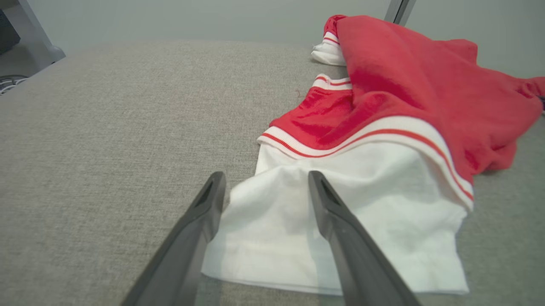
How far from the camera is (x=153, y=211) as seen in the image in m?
0.12

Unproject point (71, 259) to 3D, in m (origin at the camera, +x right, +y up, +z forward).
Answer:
(-0.103, -0.050, 0.100)

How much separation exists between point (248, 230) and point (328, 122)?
9.7cm

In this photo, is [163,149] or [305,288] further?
[163,149]

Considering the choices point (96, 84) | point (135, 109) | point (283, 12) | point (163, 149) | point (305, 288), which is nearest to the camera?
point (305, 288)

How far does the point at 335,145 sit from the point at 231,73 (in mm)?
153

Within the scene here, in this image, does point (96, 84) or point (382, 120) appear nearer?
point (382, 120)

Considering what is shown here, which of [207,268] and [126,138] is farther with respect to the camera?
[126,138]

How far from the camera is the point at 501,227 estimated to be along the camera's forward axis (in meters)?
0.12

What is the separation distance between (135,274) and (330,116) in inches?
6.34

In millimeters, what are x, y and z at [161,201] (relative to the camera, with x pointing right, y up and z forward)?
(-66, -23, 121)

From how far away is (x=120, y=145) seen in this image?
5.87 inches

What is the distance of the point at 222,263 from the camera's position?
10.2 cm

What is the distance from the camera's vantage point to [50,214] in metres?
0.11

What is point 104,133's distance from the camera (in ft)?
0.52

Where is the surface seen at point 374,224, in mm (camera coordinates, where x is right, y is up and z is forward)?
(55, -34, 112)

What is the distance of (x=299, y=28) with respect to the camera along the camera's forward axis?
55.4cm

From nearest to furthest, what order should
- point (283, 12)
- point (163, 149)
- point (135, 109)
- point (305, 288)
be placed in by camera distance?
point (305, 288) < point (163, 149) < point (135, 109) < point (283, 12)

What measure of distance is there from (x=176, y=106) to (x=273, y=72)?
11.2 centimetres

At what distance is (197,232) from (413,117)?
0.12 metres

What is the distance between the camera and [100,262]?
100 mm

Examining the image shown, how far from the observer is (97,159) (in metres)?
0.14

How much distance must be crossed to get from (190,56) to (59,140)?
0.17 m
